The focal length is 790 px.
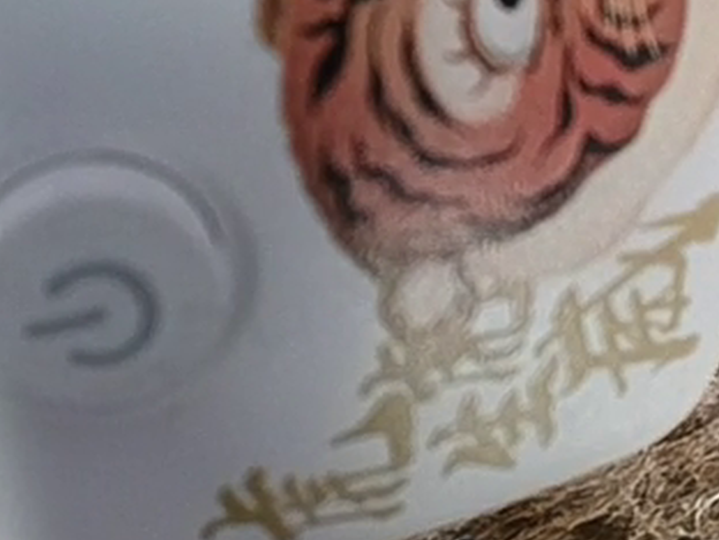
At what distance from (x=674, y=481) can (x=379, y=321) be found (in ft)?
0.707

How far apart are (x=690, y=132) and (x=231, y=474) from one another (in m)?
0.033

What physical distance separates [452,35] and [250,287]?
1.5 centimetres

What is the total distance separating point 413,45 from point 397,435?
23mm

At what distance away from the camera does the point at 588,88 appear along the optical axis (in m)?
0.039

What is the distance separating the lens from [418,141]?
37 mm

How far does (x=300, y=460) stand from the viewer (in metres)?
0.045

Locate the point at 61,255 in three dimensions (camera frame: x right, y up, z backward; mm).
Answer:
(-13, 1, -34)

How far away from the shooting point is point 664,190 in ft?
0.147

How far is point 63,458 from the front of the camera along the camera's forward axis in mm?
40

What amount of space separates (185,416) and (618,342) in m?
0.028

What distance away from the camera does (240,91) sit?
0.108 ft

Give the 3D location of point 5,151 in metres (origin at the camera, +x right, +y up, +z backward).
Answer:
(-0.015, 0.005, -0.031)

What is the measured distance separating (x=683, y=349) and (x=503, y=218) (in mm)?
21

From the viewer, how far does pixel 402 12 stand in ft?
0.110

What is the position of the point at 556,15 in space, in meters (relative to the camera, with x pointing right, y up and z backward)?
(0.010, 0.012, -0.036)

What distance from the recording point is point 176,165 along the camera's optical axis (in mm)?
34

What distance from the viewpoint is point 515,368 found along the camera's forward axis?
0.155 ft
